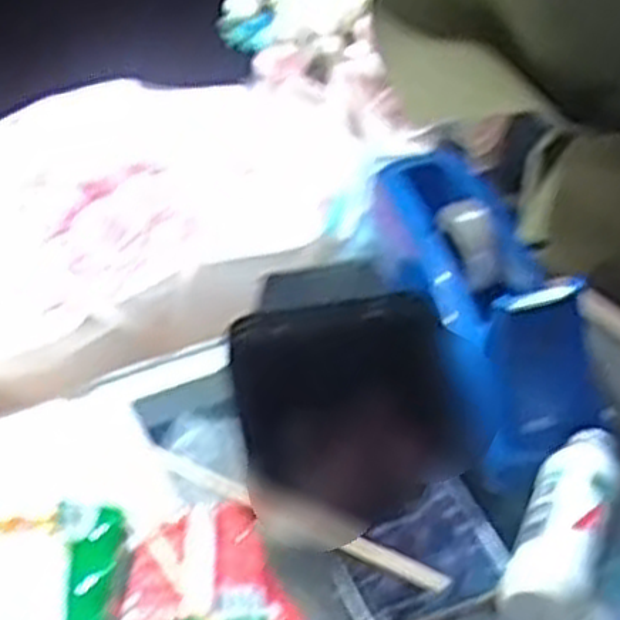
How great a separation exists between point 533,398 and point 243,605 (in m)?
0.179

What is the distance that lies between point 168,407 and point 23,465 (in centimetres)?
9.2

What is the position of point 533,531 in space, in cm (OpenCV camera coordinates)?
(9.8, 9.7, 47.4)

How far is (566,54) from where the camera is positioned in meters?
0.718

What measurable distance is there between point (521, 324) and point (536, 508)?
0.089 meters

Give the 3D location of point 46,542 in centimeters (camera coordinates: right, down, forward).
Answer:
(-12.1, 10.7, 50.4)

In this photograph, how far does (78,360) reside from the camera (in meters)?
0.866

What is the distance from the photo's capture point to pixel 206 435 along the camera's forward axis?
658 millimetres

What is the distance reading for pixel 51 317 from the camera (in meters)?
0.902

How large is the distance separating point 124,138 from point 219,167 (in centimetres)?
12.3

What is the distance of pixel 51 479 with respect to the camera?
634 millimetres

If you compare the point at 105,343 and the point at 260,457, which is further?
the point at 105,343

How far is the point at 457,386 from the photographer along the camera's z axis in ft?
1.769

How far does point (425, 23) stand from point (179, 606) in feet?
1.604

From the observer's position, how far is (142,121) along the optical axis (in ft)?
3.735

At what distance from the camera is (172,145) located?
1.078 meters

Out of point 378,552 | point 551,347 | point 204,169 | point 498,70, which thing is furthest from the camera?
point 204,169

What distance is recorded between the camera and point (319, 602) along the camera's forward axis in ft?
1.682

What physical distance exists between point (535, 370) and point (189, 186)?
557 millimetres

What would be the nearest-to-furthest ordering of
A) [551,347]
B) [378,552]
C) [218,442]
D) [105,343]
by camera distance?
[378,552]
[551,347]
[218,442]
[105,343]

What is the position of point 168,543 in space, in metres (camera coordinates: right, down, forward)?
(-0.066, 0.109, 0.509)

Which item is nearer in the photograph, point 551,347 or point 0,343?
point 551,347

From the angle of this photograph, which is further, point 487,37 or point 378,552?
point 487,37
